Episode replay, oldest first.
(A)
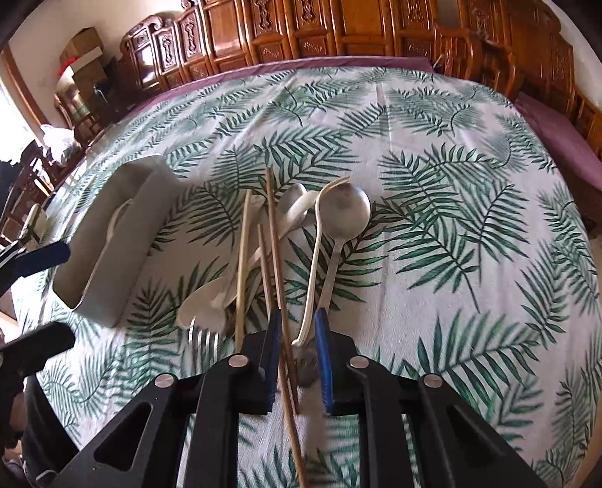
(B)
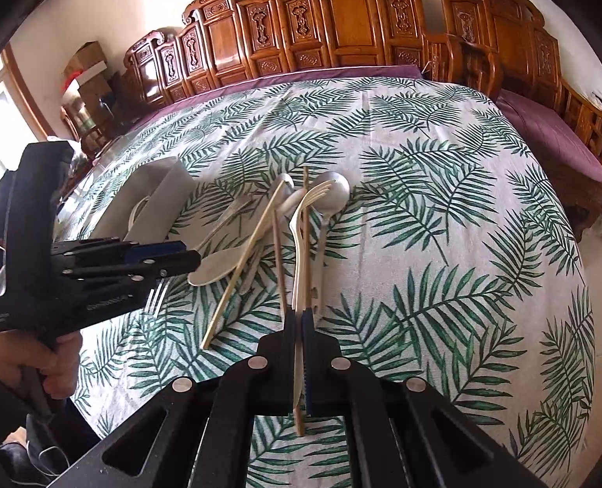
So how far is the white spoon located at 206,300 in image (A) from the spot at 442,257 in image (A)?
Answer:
19.0 cm
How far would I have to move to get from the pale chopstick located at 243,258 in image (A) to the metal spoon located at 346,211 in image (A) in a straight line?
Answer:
9.2 cm
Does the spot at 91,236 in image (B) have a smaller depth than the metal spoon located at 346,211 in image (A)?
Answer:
nope
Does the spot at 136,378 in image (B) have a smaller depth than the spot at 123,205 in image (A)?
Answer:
yep
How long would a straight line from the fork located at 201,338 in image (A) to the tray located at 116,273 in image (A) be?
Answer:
11.8 cm
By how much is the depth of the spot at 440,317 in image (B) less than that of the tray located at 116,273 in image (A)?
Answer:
2.7 cm
